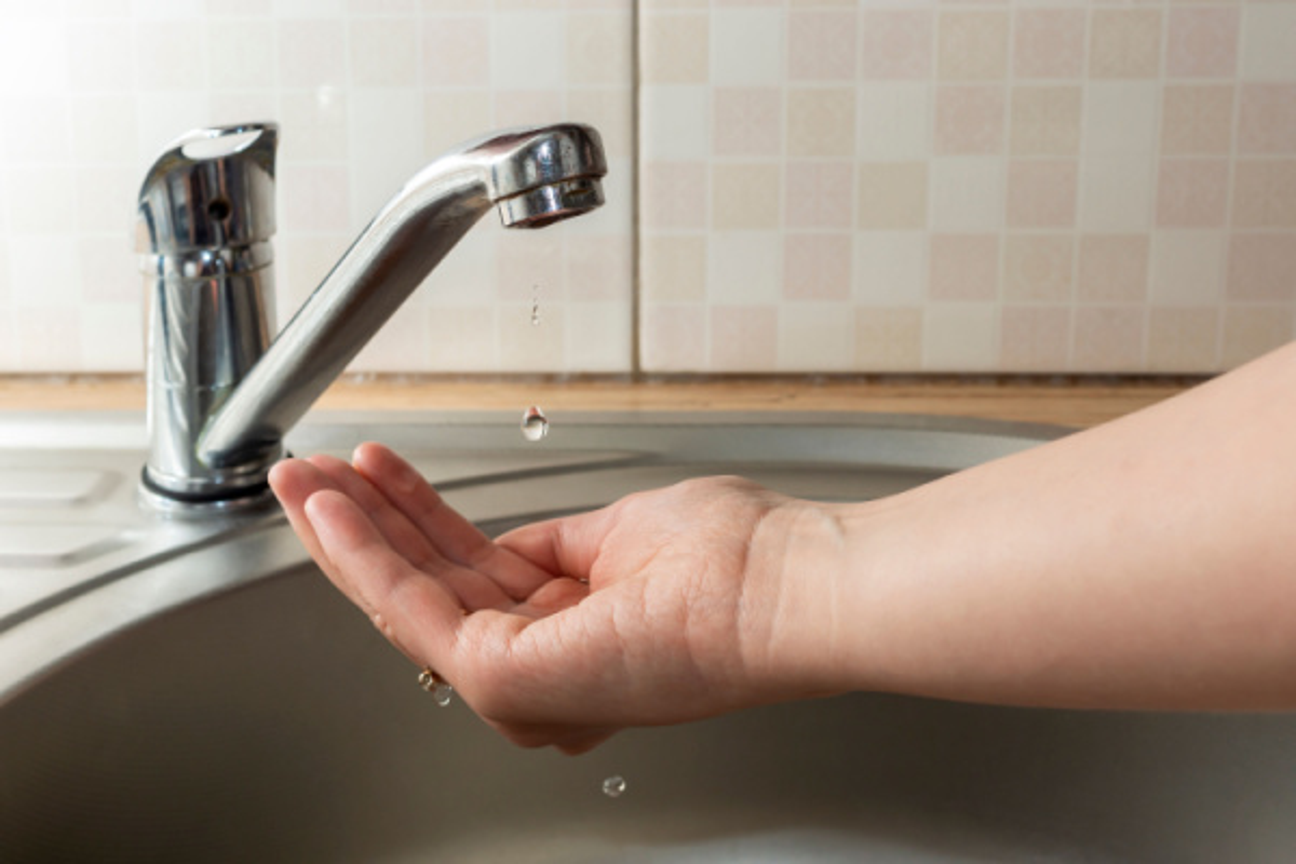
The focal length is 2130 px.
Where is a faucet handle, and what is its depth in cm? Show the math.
Location: (210, 191)
Edges: (137, 245), (277, 141)
Span in pixels = √((277 - 137)² + (245 - 141)²) = 174 px
Physical span ≈ 6.0 cm
Distance from the camera = focal length · physical span / span in pixels = 2130 · 6.0 / 174 = 73.4 cm
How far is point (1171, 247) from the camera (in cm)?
97.1
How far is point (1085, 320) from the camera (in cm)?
97.9
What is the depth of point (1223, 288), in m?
0.97
